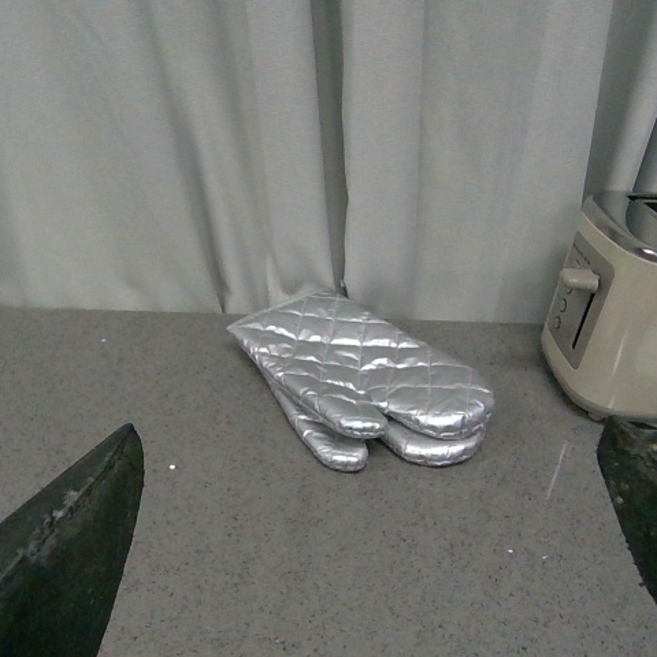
Q1. The toaster at (x=656, y=308) — how far ahead of the fingertips along the approach axis, in millimetres?
A1. 322 mm

Q2. The toaster at (x=656, y=308) left of the gripper? Answer yes or no.
A2. No

